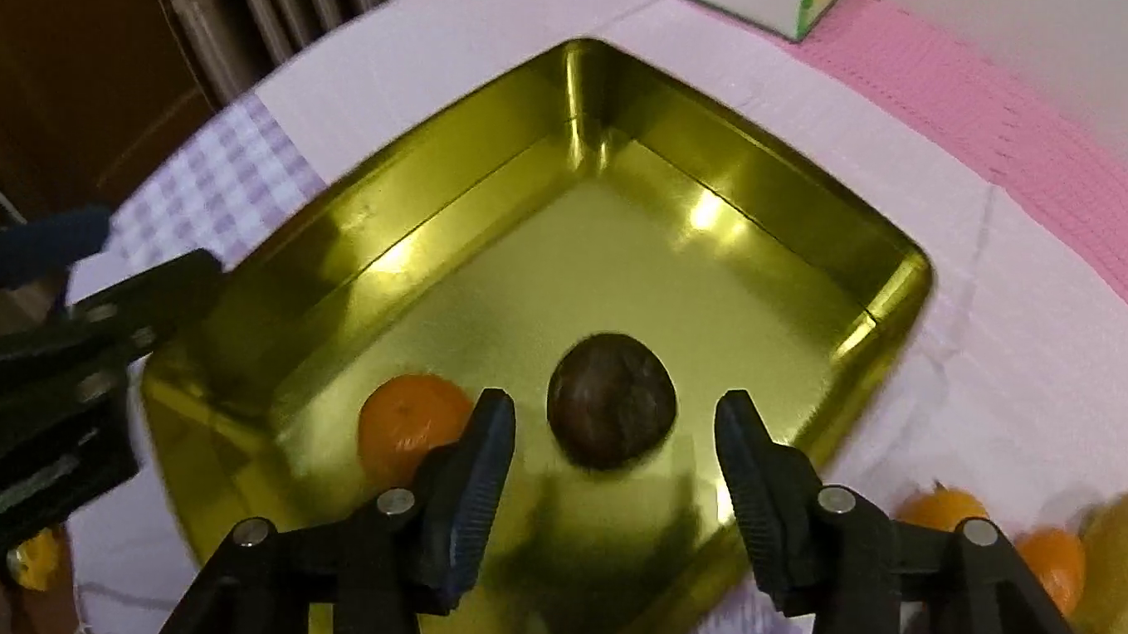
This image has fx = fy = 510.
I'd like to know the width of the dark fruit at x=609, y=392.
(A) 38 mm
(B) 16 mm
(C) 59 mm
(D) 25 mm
A
